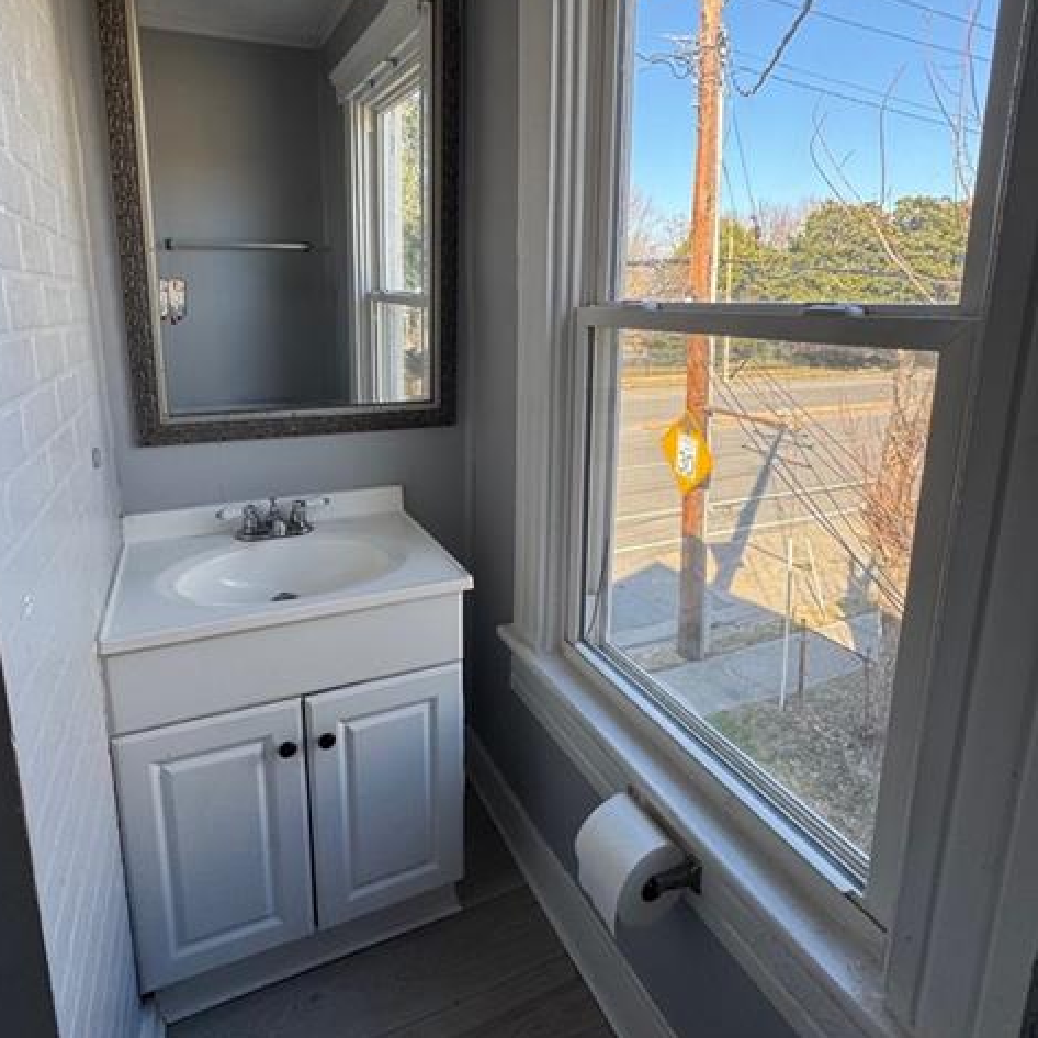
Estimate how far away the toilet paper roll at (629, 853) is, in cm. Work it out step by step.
Opposite edges: (582, 822), (659, 907)
Actual span ≈ 17.0 cm
Span in the image = sqrt((659 - 582)^2 + (907 - 822)^2) = 115 px
Focal length ≈ 680 px
Distance from the camera = focal length * actual span / span in the image = 680 * 17.0 / 115 = 100.5 cm
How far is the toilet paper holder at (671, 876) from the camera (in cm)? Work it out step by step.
Opposite edges: (641, 887), (701, 873)
Actual span ≈ 9.0 cm
Span in the image = sqrt((701 - 641)^2 + (887 - 873)^2) = 62 px
Distance from the camera = focal length * actual span / span in the image = 680 * 9.0 / 62 = 98.7 cm
